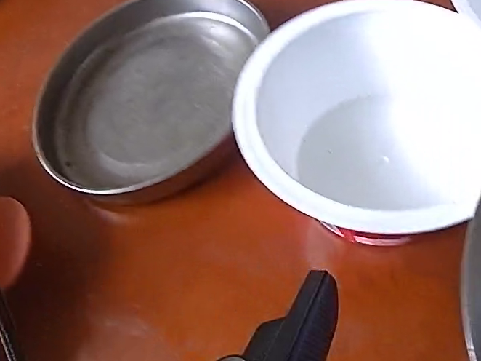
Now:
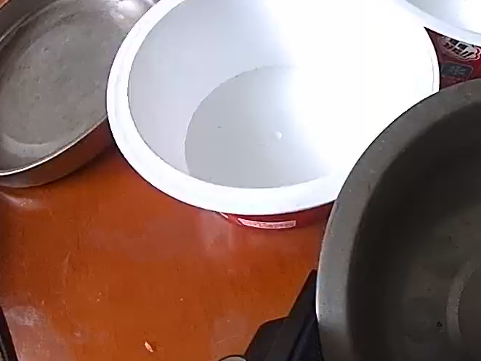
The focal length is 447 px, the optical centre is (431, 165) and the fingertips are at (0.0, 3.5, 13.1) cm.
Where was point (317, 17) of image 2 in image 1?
[419, 51]
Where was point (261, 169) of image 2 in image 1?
[373, 191]
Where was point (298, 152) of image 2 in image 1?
[405, 176]
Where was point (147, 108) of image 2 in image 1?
[269, 130]
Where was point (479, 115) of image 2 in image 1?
out of view
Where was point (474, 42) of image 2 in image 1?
out of view
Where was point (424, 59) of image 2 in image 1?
out of view
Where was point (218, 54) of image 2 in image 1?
[325, 83]
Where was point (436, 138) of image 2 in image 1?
out of view
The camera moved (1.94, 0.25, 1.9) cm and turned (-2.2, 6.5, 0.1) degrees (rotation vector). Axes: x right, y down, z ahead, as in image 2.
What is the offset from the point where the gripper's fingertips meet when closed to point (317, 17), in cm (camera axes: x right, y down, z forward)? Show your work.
Match in image 1: (419, 51)
Lens distortion: too large to triangulate
Estimated depth ≈ 16.8 cm
Right of the camera ≈ -4.6 cm
Down from the camera ≈ -5.9 cm
Offset = (right, down, depth) - fingertips = (-4.6, -5.9, 16.8) - (0.0, 3.5, 13.1) = (-4.6, -9.4, 3.7) cm
Between the fingers? no
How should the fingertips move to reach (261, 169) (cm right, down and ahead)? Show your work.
Match in image 1: (373, 191)
Lens distortion: too large to triangulate
Estimated depth ≈ 16.1 cm
Right of the camera ≈ -6.4 cm
Down from the camera ≈ 0.1 cm
Offset = (right, down, depth) - fingertips = (-6.4, 0.1, 16.1) - (0.0, 3.5, 13.1) = (-6.4, -3.4, 3.0) cm
Between the fingers? no
